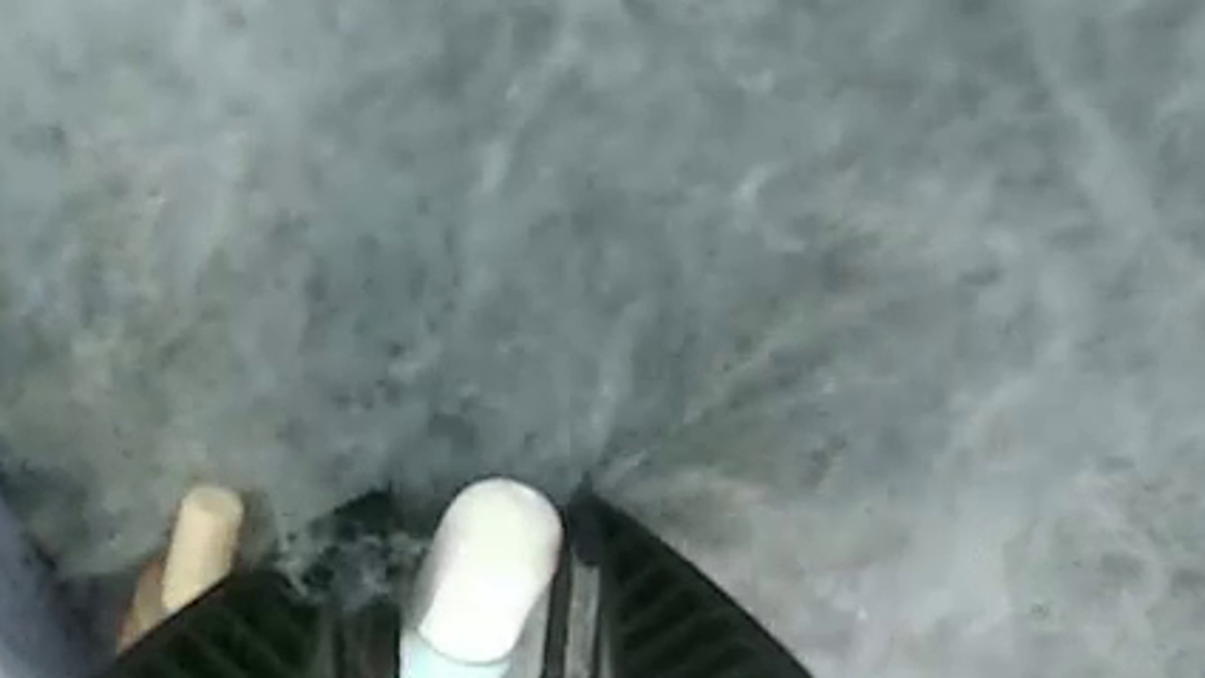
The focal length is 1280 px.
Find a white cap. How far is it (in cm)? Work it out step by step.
Location: (494, 548)
Edge pixels: (443, 655), (526, 490)
Size in the image = sqrt((526 - 443)^2 + (655 - 490)^2) = 185 px
True size: about 1.8 cm
Distance = focal length * true size / size in the image = 1280 * 1.8 / 185 = 12.5 cm
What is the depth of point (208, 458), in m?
0.127
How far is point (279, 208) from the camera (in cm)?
11.6
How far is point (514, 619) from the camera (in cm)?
11.9
